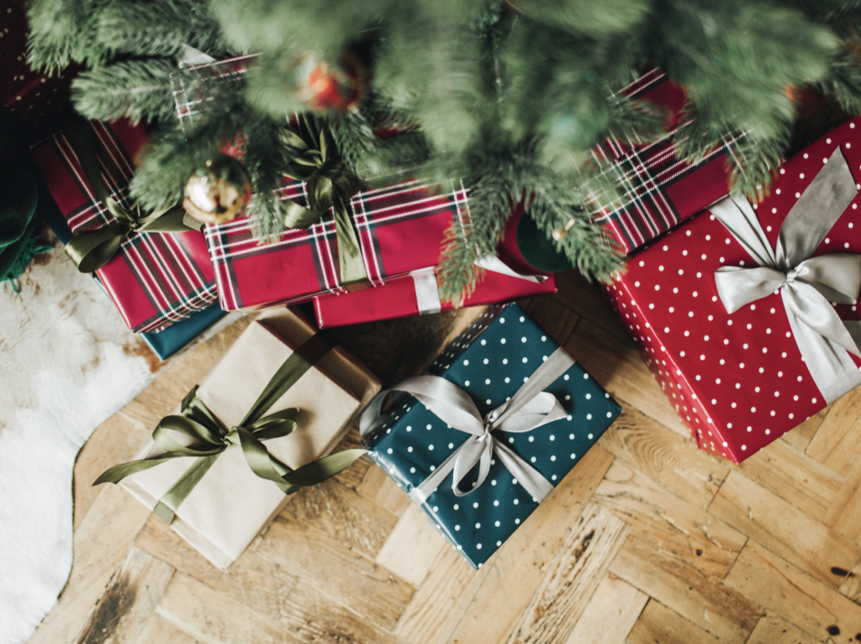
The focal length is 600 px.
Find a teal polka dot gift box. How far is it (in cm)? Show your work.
Location: (488, 430)
Edge pixels: (414, 500), (566, 353)
Size in the image = sqrt((566 - 414)**2 + (500 - 353)**2) = 211 px
Actual size ~ 23.0 cm
Distance from the camera = focal length * actual size / size in the image = 600 * 23.0 / 211 = 65.4 cm
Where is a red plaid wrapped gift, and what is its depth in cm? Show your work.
Location: (314, 250)
Edge pixels: (179, 118), (432, 265)
Size in the image = sqrt((432 - 179)**2 + (265 - 118)**2) = 293 px
Actual size ~ 28.2 cm
Distance from the camera = focal length * actual size / size in the image = 600 * 28.2 / 293 = 57.7 cm
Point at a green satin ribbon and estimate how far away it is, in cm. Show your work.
Location: (240, 438)
Edge pixels: (96, 485), (364, 451)
Size in the image = sqrt((364 - 96)**2 + (485 - 451)**2) = 270 px
Actual size ~ 28.5 cm
Distance from the camera = focal length * actual size / size in the image = 600 * 28.5 / 270 = 63.3 cm
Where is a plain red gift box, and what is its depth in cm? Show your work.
Location: (407, 298)
Edge pixels: (318, 316), (551, 275)
Size in the image = sqrt((551 - 318)**2 + (316 - 275)**2) = 237 px
Actual size ~ 25.8 cm
Distance from the camera = focal length * actual size / size in the image = 600 * 25.8 / 237 = 65.3 cm
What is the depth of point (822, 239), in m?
0.616
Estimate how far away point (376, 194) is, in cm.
57.3
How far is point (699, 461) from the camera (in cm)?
75.7
